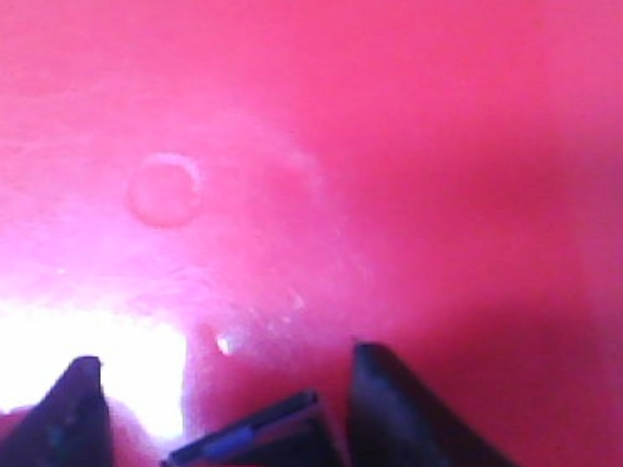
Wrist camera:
(1) depth of point 484,404
Reply in plain English.
Solution: It's roughly 16.0 centimeters from the lens.
(2) How far from the camera would you say point 29,169 is? Reply in plain English.
Solution: Somewhere near 16.5 centimeters.
(3) From the viewpoint of this shot, is point 369,9 under 26 centimeters away?
Solution: Yes
(4) Find the depth of point 432,191. Reply in plain English.
Solution: Somewhere near 16.3 centimeters.
(5) depth of point 530,405
Reply in plain English.
Solution: Roughly 16.0 centimeters.
(6) Using depth, how far is point 484,404 from point 432,191? Reply in plain English.
Solution: Around 4.1 centimeters, point to point.
(7) What's the camera depth reading for point 30,206? Reply in plain English.
Solution: Roughly 16.4 centimeters.
(8) Tell me the distance between the camera and point 104,2. Reply in plain English.
Solution: About 16.8 centimeters from the camera.
